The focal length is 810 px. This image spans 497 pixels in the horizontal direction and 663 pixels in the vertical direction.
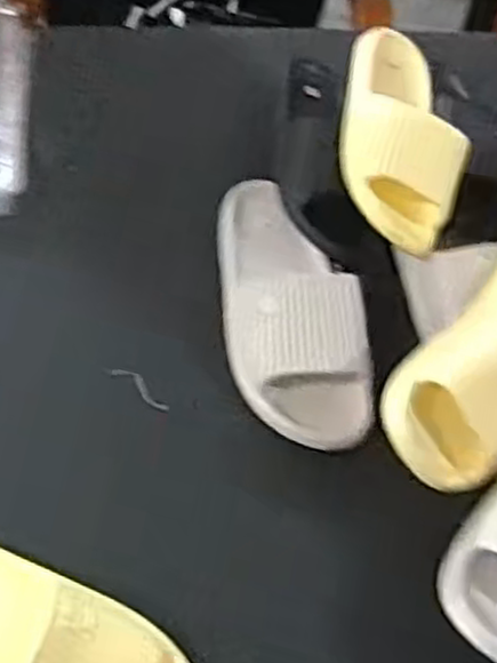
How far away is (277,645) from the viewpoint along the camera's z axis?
2.108ft

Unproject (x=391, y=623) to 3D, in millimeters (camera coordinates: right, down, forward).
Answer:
(102, 215, 643)

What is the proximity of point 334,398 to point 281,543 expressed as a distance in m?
0.123

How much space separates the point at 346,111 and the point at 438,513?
1.195 ft

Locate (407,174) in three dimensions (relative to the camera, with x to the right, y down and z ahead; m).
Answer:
(0.140, -0.142, 0.744)

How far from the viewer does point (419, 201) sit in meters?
0.740

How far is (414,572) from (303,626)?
93mm

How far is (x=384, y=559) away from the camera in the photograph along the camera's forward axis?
0.658 meters

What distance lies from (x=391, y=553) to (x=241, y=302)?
231mm

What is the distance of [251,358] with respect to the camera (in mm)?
688

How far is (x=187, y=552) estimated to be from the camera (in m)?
0.657

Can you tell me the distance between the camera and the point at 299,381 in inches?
27.13

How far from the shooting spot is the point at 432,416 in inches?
24.38

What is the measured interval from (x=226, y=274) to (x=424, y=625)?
324mm

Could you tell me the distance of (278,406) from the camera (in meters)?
0.683

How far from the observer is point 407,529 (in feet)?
2.171

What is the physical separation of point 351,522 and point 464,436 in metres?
0.118

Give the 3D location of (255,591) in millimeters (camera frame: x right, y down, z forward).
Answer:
(3, 200, 655)
